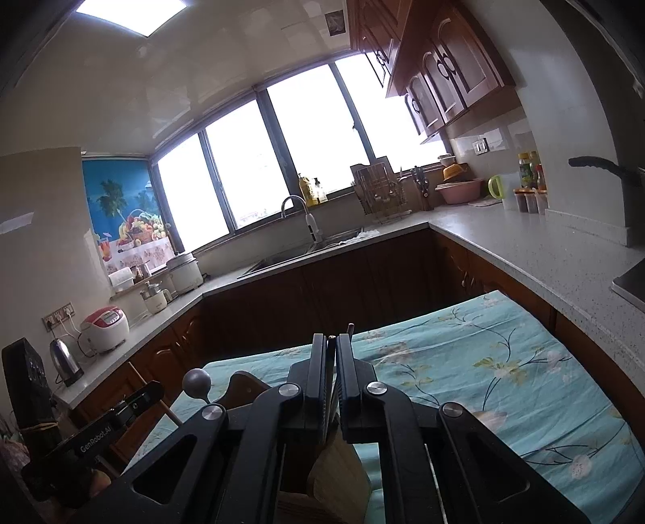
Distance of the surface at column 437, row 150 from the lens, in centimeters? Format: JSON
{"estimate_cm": 148.5}

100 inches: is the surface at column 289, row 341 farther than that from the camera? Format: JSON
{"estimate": false}

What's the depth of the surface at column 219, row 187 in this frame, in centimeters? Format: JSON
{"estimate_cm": 178.1}

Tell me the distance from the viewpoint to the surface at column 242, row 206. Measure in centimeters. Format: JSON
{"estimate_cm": 182.1}

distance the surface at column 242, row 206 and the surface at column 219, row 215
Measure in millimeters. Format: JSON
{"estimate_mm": 218}

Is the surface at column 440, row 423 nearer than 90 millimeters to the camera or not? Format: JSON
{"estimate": true}

